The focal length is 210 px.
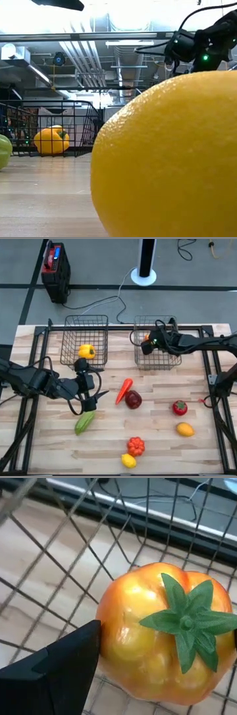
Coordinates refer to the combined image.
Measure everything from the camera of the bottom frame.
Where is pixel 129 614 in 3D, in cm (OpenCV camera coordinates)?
(0.5, 0.8, 10.0)

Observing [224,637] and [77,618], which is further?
[77,618]

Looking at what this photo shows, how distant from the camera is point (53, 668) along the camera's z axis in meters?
0.07

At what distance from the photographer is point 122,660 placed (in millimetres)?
98

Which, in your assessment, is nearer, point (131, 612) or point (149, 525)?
point (131, 612)

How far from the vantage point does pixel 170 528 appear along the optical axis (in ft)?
0.74

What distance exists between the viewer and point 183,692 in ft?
0.31

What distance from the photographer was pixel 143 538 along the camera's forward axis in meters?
0.24

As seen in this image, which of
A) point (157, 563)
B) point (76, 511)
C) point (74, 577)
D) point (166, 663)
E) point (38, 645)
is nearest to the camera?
point (166, 663)

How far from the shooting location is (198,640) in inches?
3.68

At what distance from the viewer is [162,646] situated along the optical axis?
9.6 cm

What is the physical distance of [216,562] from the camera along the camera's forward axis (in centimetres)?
21.9

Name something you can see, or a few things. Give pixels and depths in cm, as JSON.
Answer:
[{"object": "orange tomato", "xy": [165, 635], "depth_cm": 9.6}]

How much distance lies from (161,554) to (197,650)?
15.7 centimetres

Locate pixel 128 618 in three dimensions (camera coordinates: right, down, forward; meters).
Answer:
(0.005, 0.010, 0.099)

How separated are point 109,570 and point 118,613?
138 mm

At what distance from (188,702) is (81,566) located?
0.18 m

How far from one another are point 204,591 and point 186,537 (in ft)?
0.44
